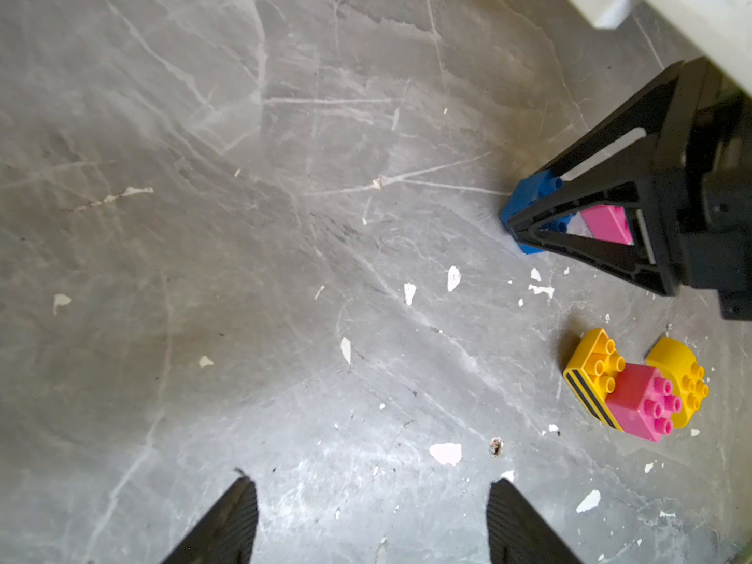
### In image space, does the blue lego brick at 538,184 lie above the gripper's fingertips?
yes

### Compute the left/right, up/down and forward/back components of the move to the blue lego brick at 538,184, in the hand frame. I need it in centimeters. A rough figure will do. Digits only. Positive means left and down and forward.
[-9, -6, +13]

